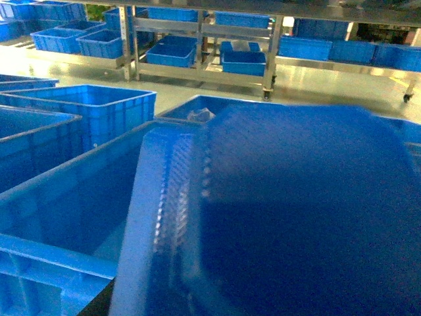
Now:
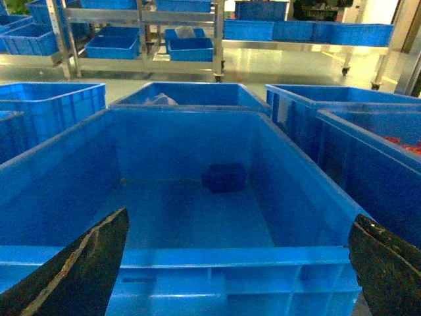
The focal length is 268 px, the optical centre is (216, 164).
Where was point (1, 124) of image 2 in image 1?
[62, 127]
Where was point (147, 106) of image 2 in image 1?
[188, 122]
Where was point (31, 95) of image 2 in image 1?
[93, 96]
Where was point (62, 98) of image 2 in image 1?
[116, 104]
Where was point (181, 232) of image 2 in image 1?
hidden
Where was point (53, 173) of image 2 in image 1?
[95, 178]
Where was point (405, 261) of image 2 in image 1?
on the gripper
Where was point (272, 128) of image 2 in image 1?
hidden
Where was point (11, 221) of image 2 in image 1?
[54, 218]
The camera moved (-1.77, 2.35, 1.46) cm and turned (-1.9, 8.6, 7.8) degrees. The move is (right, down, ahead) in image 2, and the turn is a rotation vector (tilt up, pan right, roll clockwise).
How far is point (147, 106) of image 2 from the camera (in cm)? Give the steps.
Match in image 1: (188, 122)
Lens distortion: small
Corrected for the turn = (188, 122) rotated by (1.9, -8.6, -7.8) degrees = (140, 119)
Disparity in y = 119 - 106 = 13 px
Pixels from centre = 119 - 164 = -45 px
Depth = (focal length × move down - pixels from centre × move ahead) / disparity = (268 × 2.35 - (-45) × 1.46) / 13 = (629.8 - (-65.7)) / 13 = 695.5 / 13 = 53.5 cm
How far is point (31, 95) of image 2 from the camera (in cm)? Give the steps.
Match in image 1: (93, 96)
Lens distortion: small
Corrected for the turn = (93, 96) rotated by (1.9, -8.6, -7.8) degrees = (29, 102)
Disparity in y = 102 - 95 = 7 px, too small to triangulate
Estimated depth ≈ 94.0 cm
